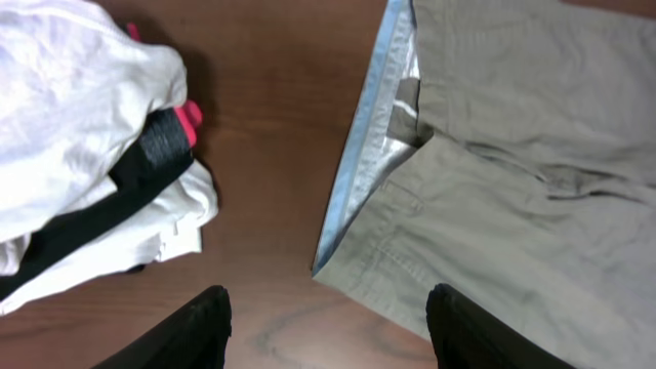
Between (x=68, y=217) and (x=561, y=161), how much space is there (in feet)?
1.698

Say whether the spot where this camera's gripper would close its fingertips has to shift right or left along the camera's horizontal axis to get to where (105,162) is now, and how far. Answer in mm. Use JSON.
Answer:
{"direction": "left", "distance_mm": 164}

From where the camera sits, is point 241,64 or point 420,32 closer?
point 241,64

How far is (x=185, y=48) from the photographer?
1.259ft

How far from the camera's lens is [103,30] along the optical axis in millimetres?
262

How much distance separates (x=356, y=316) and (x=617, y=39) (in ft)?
1.701

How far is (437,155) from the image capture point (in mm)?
394

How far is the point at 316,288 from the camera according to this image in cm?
35.1

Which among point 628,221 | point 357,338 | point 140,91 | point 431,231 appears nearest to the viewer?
point 140,91

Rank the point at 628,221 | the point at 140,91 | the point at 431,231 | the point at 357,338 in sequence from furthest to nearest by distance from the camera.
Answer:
1. the point at 628,221
2. the point at 431,231
3. the point at 357,338
4. the point at 140,91

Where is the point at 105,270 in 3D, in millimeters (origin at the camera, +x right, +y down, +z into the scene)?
(-196, 74, 286)

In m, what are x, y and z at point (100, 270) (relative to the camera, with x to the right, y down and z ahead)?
(-0.199, 0.074, 0.284)

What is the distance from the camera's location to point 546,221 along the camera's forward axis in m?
0.395

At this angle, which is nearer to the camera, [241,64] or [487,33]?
[241,64]

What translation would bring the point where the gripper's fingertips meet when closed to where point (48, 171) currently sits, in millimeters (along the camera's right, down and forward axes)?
(-185, -42, 121)

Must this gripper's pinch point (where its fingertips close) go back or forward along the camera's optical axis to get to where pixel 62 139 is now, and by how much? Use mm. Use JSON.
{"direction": "forward", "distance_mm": 128}

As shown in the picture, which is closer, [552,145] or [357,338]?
[357,338]

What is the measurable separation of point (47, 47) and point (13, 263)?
156mm

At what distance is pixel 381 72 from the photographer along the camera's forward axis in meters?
0.407

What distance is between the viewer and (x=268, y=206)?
361mm

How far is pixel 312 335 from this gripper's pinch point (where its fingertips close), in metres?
0.276

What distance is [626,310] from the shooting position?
0.383 meters

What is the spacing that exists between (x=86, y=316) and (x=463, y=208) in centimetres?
40.9

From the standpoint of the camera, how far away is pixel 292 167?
373 mm

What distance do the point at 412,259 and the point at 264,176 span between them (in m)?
0.187

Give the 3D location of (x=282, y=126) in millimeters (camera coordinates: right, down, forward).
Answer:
(-56, -66, 380)

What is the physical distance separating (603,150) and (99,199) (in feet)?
1.831
